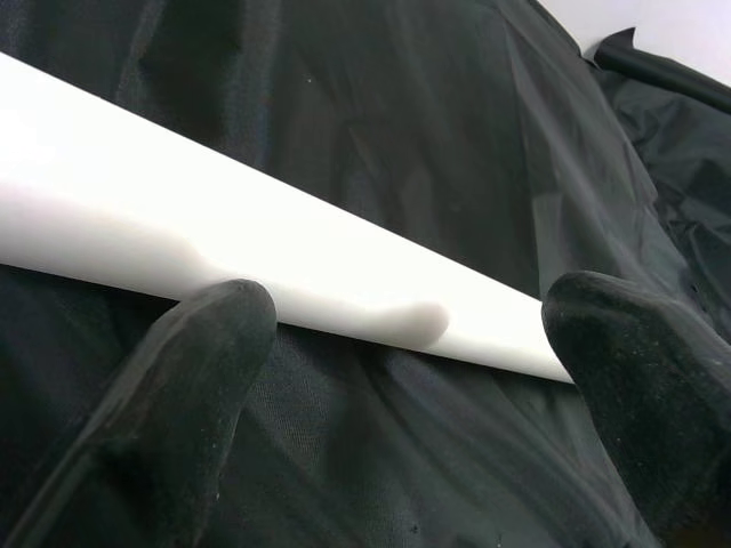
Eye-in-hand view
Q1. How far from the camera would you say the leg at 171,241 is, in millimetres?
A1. That's 96 millimetres.

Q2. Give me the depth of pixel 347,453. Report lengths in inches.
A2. Estimated at 5.3 inches.

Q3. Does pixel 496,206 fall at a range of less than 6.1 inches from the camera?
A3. No

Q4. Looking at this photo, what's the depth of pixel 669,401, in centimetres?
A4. About 6.4 centimetres from the camera.

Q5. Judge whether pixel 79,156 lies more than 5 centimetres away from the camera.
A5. Yes

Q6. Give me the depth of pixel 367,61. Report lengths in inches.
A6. That's 9.7 inches.

